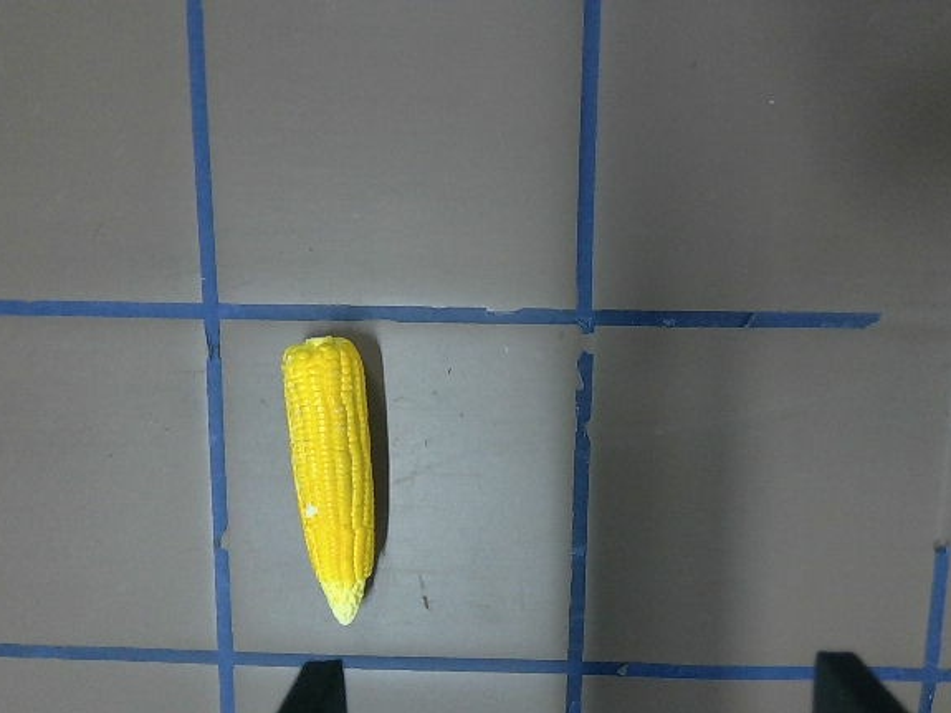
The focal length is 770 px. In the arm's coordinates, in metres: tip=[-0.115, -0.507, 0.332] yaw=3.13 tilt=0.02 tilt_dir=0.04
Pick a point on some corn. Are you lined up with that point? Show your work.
Corn: pixel (323, 376)
Spot straight below the gripper: (545, 428)
Offset right in the image ≈ -0.132 m
Offset up in the image ≈ 0.039 m
Image right, in the arm's axes = (cos(yaw), sin(yaw)) = (cos(3.13), sin(3.13)) = (-1.000, 0.012)
Image up, in the arm's axes = (-sin(yaw), cos(yaw)) = (-0.012, -1.000)
Move = offset right × image right + offset up × image up = -0.132 × (-1.000, 0.012) + 0.039 × (-0.012, -1.000) = (0.132, -0.041) m
Target = tip + move = (-0.115, -0.507) + (0.132, -0.041) = (0.017, -0.548) m
Length of the move = √(0.132² + (-0.041)²) = 0.138 m
Lined up (within 0.02 m)? 0.138 ≥ 0.02, so no
